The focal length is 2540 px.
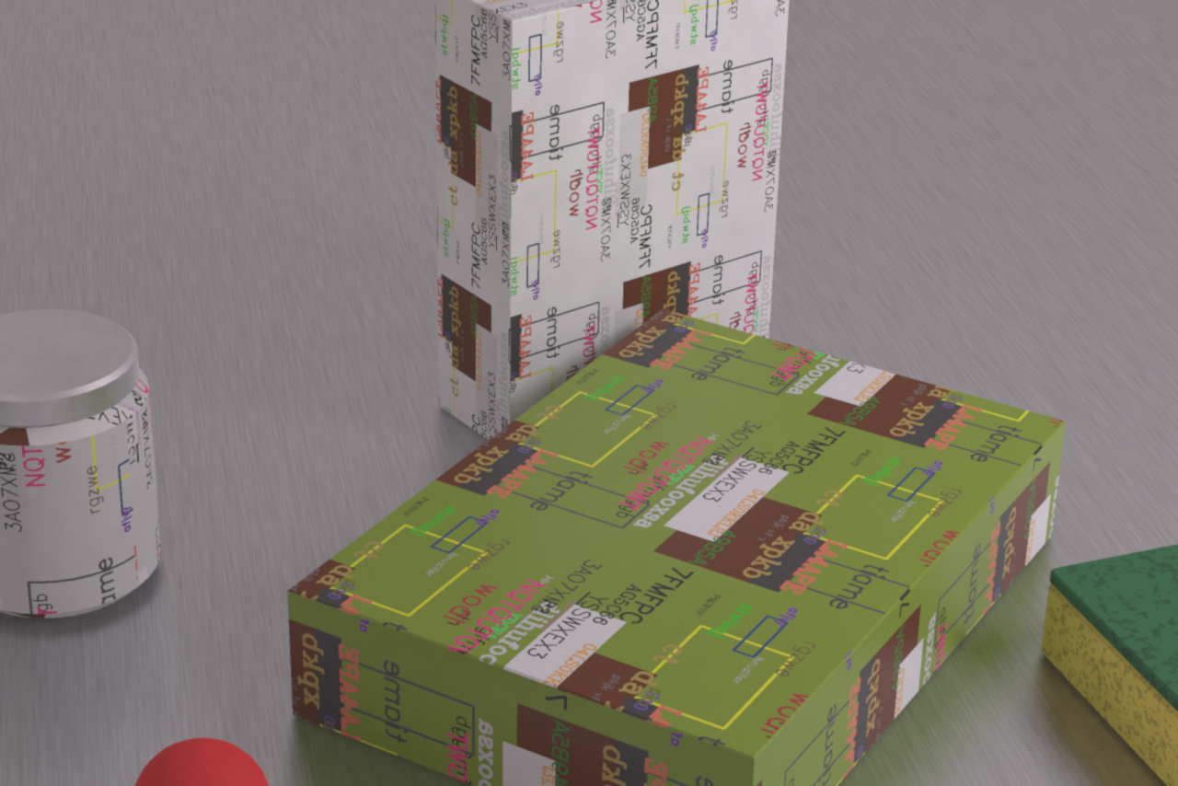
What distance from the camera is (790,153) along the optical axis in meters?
1.51

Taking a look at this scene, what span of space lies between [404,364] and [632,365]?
167mm

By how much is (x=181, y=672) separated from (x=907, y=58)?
808mm

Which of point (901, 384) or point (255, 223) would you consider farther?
point (255, 223)

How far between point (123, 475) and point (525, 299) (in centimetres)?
21.1

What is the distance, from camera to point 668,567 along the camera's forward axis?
0.99m

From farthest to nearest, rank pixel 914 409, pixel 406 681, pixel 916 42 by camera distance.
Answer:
pixel 916 42 → pixel 914 409 → pixel 406 681

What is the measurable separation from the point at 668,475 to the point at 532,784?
0.17 m

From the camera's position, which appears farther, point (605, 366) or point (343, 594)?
point (605, 366)

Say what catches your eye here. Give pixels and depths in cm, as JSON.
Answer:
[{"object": "box", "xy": [679, 571], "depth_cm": 98.5}]

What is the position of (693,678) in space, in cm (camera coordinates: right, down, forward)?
(3.8, 10.4, 92.1)

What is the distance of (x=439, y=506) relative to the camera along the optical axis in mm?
1025

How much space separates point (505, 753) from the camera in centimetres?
94.2

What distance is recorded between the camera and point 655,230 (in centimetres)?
118.3

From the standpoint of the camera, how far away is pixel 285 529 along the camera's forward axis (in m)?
1.12

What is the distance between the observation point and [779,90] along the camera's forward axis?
1.20 m

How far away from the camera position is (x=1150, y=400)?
124.4cm

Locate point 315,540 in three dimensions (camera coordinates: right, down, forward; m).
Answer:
(-0.120, 0.065, 1.113)
